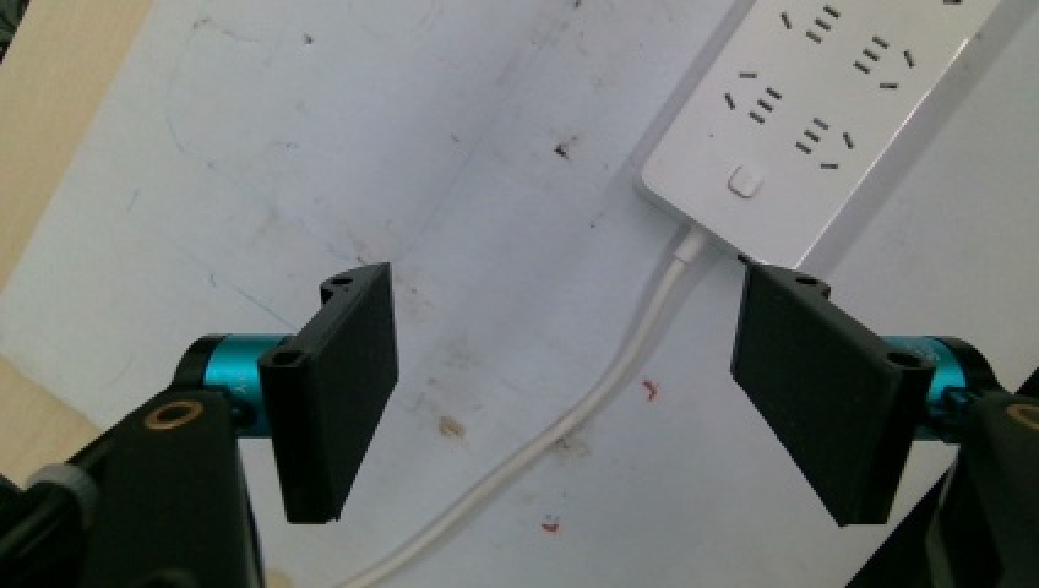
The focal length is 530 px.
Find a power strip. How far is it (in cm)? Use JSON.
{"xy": [827, 69], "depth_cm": 23.6}
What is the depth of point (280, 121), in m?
0.30
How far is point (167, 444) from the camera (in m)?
0.06
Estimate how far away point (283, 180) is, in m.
0.30
